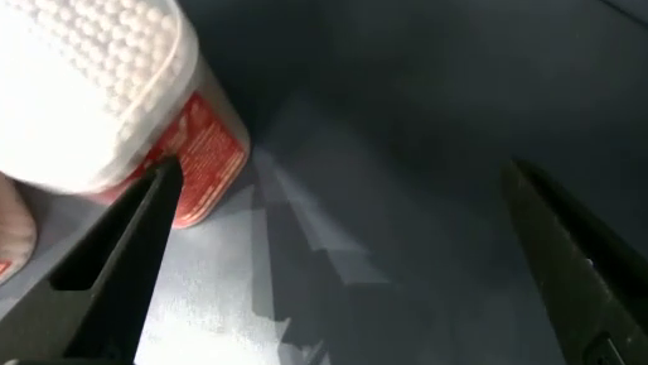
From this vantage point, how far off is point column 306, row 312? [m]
0.155 metres
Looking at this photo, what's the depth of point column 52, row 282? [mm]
76 millimetres
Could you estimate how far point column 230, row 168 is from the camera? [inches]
6.4 inches
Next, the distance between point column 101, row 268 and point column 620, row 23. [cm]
21.7 centimetres
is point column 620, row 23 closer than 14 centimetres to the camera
no
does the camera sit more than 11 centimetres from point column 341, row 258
yes
